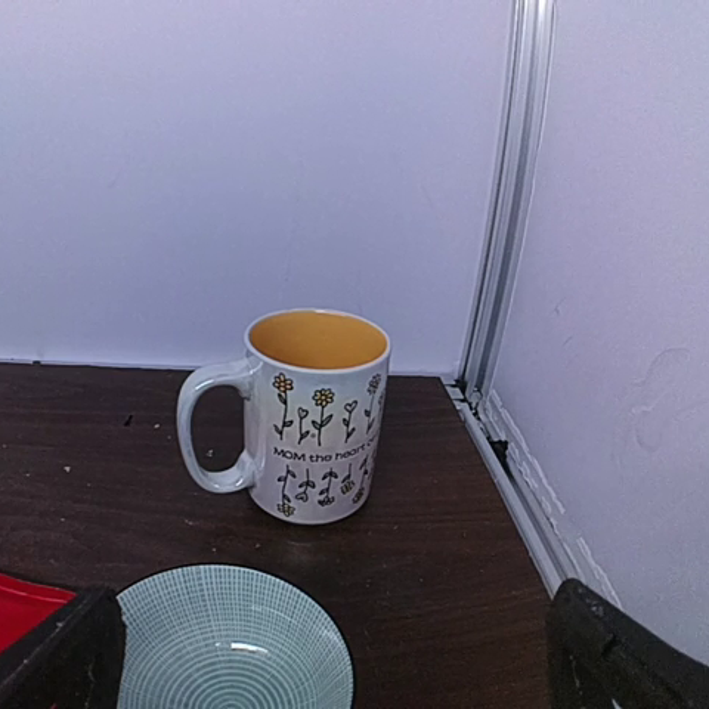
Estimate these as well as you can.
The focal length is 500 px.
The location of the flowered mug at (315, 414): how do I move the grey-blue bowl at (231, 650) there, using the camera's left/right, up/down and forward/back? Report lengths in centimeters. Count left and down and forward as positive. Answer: (-4, -11, +7)
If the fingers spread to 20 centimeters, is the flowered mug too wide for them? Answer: no
